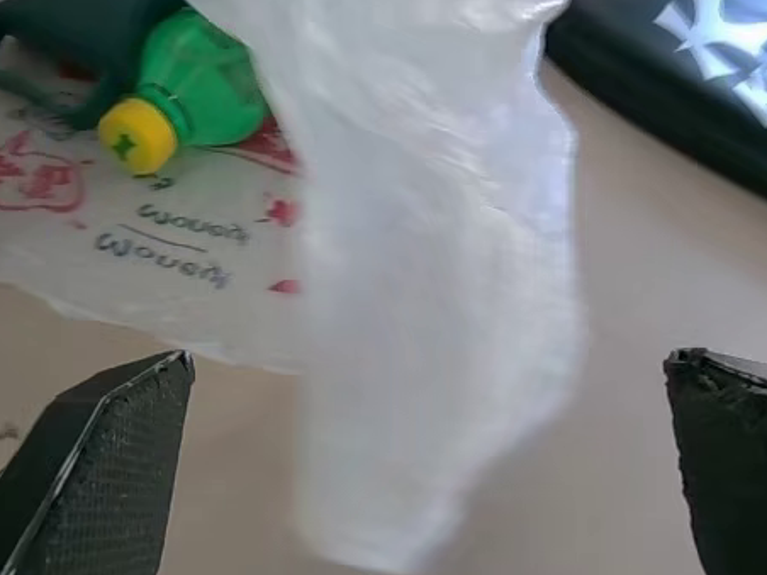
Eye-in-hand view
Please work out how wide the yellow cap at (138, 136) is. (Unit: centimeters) Somewhere near 2.8 cm.
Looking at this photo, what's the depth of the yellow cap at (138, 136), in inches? Its depth is about 10.3 in.
